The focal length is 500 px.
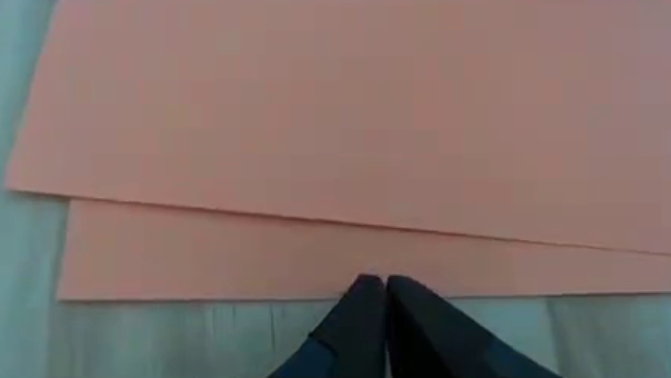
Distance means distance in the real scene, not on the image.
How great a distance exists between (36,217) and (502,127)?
0.369 ft

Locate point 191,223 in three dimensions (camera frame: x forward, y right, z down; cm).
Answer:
(11.5, -3.3, 0.8)

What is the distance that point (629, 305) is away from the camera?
11.3 centimetres

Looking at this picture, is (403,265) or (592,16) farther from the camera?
(592,16)

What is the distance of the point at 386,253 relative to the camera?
0.377 feet

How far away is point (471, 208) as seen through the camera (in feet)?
0.388

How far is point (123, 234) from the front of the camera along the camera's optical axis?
4.46 inches

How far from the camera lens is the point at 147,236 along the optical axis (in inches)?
4.47

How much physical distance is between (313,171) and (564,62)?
0.073 m

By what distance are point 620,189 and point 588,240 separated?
0.054 ft

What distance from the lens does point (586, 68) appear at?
133mm

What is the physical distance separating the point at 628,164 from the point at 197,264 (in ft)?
0.351

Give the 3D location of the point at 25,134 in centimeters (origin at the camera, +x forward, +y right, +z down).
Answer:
(11.9, -7.3, -1.3)

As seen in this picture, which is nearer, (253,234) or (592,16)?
(253,234)

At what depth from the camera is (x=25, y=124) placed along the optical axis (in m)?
0.120

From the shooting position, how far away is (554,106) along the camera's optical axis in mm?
129

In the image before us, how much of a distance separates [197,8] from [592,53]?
10.5cm

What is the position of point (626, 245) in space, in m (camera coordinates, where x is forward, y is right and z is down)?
(0.117, 0.069, 0.013)

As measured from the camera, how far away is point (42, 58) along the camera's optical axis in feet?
0.412

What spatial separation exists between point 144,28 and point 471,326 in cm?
10.8

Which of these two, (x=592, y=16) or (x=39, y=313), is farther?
(x=592, y=16)
